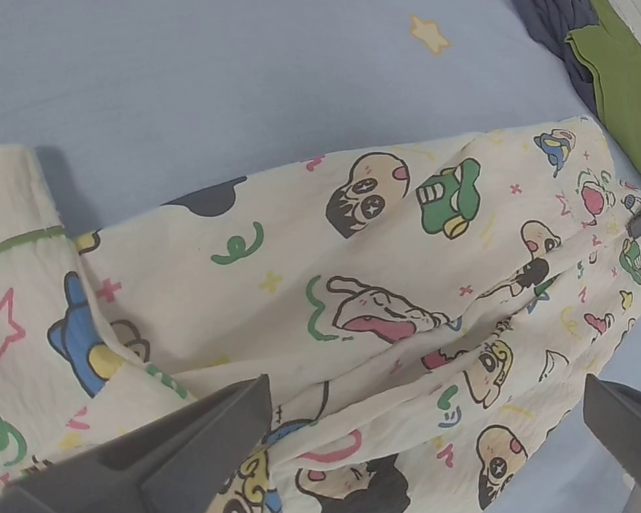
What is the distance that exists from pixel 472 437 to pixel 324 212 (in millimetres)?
134

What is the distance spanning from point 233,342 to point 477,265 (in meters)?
0.12

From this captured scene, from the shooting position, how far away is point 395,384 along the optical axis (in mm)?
124

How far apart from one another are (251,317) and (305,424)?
0.04m

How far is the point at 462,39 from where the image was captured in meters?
0.22

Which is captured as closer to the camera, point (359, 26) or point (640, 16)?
point (359, 26)

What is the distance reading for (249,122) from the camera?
0.16 metres

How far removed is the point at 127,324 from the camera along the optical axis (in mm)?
116

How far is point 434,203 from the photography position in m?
0.16

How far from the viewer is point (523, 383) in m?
0.14

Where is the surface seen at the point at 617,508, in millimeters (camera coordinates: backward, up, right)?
(-161, -205, 202)

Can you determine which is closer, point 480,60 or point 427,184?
point 427,184

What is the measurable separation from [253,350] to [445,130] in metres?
0.17

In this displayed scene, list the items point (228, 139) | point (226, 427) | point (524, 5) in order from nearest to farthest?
point (226, 427)
point (228, 139)
point (524, 5)

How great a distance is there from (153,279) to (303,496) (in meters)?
0.09

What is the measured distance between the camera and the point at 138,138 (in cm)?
14.2

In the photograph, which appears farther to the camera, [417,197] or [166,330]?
[417,197]

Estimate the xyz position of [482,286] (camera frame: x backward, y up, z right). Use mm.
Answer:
(-162, -17, 82)

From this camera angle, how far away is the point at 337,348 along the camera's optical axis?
12.4 centimetres

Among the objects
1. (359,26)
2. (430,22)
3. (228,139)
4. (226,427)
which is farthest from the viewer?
(430,22)

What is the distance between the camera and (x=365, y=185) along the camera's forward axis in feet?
0.49

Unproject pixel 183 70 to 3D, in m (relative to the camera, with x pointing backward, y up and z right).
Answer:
(-0.152, 0.085, -0.071)

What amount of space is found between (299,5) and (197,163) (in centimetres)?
11.9
